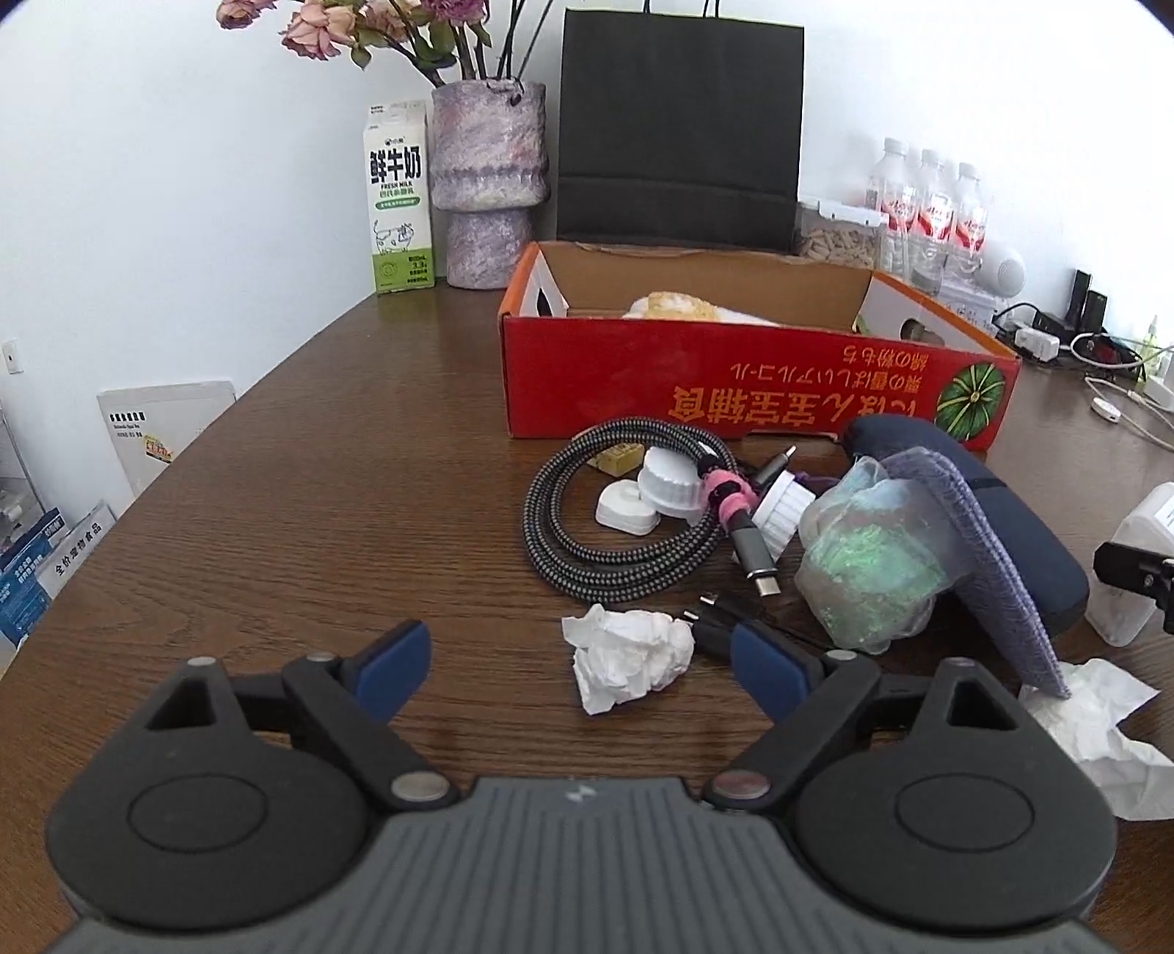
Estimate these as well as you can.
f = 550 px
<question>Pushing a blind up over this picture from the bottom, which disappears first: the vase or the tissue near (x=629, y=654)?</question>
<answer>The tissue</answer>
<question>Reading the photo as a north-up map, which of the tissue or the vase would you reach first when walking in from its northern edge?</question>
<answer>The vase</answer>
